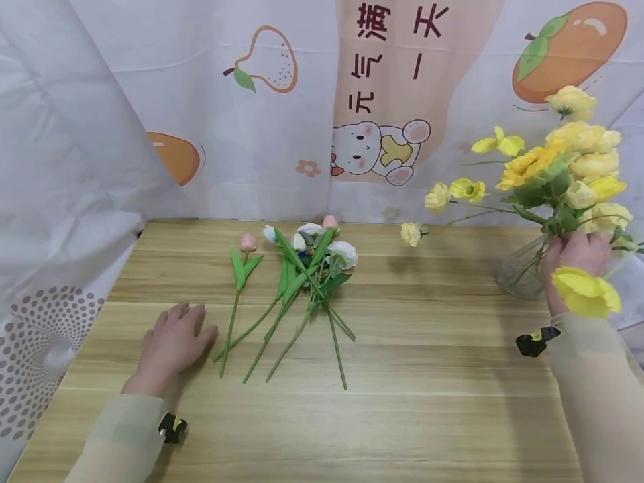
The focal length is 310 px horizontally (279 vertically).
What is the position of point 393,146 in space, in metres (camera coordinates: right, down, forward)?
(0.136, -0.201, 0.592)

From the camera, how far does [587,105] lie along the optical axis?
447 mm

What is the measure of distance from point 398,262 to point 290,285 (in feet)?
0.83

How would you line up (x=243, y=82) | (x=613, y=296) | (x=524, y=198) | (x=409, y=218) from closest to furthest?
(x=613, y=296)
(x=524, y=198)
(x=243, y=82)
(x=409, y=218)

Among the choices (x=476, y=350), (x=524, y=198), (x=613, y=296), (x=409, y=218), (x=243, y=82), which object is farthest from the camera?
(x=409, y=218)

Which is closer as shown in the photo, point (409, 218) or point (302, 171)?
point (302, 171)

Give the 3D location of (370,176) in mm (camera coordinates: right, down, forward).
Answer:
(103, -155, 665)

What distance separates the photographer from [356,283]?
669 millimetres

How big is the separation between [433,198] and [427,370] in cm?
33.4

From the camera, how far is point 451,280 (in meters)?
0.68

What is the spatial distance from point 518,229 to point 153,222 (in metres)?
0.91

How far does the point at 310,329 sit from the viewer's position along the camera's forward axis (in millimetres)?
594

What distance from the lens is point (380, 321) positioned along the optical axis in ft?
1.99

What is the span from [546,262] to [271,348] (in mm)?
477

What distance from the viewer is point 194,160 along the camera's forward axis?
1.975ft

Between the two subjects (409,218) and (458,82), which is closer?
(458,82)

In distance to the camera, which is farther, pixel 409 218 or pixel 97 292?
pixel 409 218

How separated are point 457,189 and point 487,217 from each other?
0.39 m

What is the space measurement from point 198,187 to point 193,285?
24.0cm

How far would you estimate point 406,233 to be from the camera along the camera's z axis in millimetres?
575

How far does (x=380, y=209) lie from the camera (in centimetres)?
74.1

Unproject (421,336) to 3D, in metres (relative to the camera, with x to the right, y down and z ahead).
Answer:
(0.189, 0.200, 0.589)

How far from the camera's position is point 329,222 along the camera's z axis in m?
0.70
